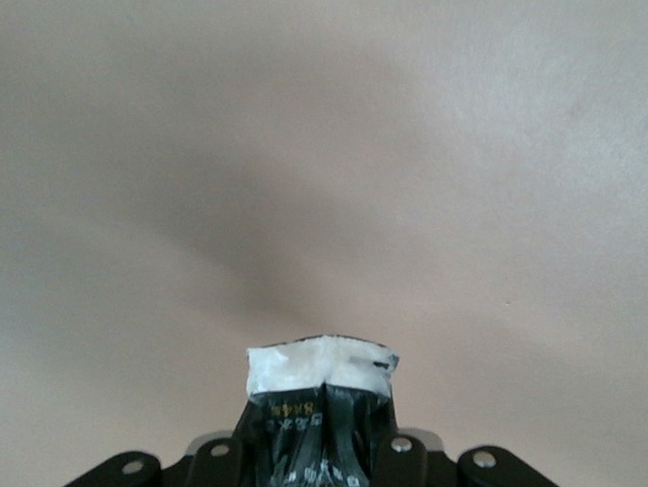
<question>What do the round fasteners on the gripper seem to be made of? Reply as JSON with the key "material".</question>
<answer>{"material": "metal"}</answer>
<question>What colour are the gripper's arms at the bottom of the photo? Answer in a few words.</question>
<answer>Black, or nearly black.</answer>
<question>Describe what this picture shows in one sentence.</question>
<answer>A dark gripper at the bottom of the view holds a shiny black and white item with printing on it, in front of a plain, pale surface with soft shadows.</answer>
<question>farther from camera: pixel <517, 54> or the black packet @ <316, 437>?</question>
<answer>Pixel <517, 54>.</answer>
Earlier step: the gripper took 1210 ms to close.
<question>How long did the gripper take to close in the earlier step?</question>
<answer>The gripper took 1210 ms to close.</answer>
